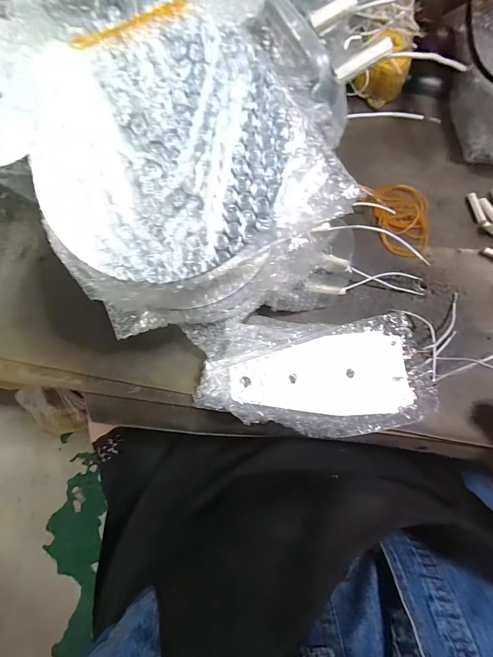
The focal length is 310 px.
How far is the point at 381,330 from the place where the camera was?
0.255 m

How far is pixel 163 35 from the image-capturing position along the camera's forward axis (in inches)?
5.40

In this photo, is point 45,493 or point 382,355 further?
point 45,493

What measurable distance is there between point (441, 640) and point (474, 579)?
1.74 inches

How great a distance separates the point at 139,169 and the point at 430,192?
33.0 cm

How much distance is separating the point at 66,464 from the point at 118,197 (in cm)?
106.2

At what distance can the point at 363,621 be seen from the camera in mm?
164

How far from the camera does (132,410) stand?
0.954 ft

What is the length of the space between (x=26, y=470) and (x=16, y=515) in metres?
0.123

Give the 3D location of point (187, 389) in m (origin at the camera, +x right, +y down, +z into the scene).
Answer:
(-0.053, 0.055, 0.281)

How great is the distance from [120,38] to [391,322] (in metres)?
0.243

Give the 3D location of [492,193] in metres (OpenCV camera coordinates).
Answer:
(0.268, -0.147, 0.338)

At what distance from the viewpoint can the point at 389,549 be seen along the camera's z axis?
0.191 m

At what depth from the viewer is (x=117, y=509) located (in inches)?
15.23

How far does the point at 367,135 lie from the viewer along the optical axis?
0.362 meters

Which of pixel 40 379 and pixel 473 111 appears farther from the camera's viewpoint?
pixel 473 111

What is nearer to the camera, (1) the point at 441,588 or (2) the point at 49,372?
(1) the point at 441,588

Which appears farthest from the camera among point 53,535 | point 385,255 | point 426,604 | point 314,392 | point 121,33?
point 53,535

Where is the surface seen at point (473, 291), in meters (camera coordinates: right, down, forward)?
(0.224, -0.037, 0.307)

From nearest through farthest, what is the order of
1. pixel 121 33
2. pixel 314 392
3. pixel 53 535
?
pixel 121 33
pixel 314 392
pixel 53 535

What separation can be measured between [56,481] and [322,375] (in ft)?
3.418

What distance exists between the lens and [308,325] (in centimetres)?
26.9

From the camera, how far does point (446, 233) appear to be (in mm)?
328
